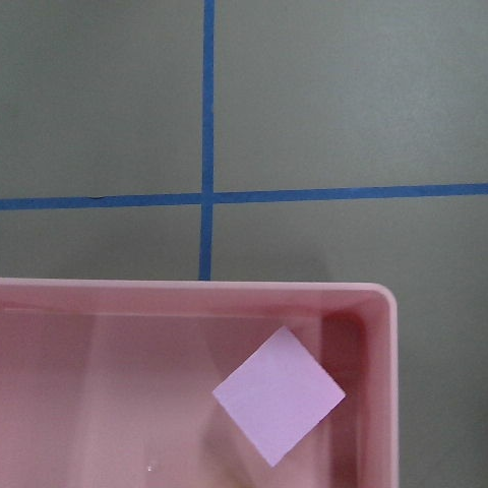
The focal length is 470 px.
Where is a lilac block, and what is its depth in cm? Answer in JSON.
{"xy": [277, 394], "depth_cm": 30.3}
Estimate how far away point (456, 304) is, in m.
0.379
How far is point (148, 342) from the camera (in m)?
0.374
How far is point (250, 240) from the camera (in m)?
0.396
